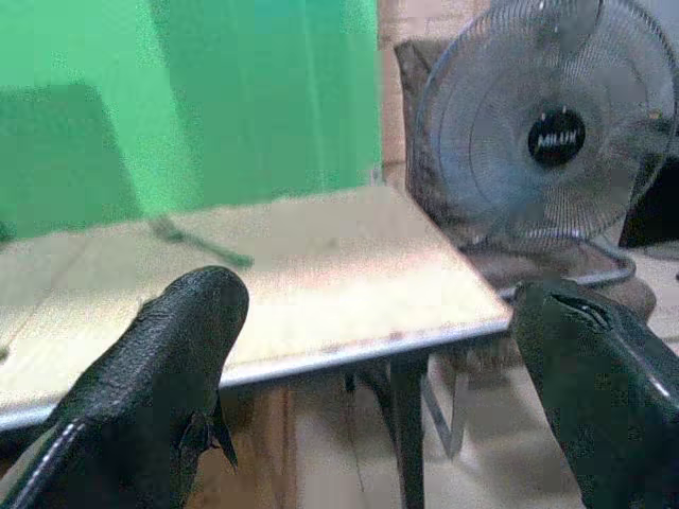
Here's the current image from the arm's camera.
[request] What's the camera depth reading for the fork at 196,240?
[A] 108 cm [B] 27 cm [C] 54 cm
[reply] C
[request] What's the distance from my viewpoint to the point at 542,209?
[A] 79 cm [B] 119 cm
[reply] A
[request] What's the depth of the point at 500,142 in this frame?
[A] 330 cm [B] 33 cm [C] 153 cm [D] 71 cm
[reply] D
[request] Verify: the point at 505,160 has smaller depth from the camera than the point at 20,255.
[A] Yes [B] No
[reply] B
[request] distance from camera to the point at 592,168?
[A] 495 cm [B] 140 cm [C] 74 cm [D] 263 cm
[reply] C
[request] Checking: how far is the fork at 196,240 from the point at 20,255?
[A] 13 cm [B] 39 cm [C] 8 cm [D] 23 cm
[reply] D
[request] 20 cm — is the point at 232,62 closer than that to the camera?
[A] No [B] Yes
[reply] A
